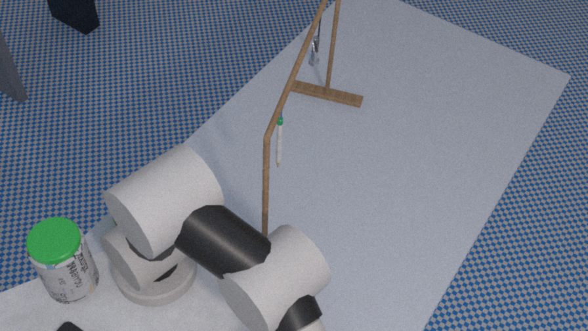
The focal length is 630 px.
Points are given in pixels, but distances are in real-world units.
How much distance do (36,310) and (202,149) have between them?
17.08 inches

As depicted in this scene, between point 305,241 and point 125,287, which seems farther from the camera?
point 125,287

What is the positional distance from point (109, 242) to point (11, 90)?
1.778 m

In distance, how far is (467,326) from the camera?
2023 mm

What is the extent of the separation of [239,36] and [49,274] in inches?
79.60

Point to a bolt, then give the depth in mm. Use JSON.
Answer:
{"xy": [314, 52], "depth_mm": 1077}

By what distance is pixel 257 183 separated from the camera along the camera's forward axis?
1.231m

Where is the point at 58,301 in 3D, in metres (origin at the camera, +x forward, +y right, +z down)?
(1.049, -0.394, 0.227)

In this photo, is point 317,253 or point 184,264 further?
point 184,264

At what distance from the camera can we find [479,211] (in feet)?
3.987

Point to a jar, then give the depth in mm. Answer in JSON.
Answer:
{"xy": [62, 260], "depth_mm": 953}

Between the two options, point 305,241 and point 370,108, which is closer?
point 305,241

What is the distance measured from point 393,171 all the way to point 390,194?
60 millimetres

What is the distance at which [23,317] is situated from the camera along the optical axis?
1038 mm

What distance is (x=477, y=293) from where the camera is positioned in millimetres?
2099

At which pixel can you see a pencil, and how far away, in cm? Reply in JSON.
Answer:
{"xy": [279, 140], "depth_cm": 93.7}

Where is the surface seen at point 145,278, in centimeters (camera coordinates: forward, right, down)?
(98.1, -23.2, 17.7)

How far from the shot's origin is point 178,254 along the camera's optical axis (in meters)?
1.011

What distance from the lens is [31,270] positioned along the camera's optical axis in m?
2.072

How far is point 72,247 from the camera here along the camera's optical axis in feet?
3.144
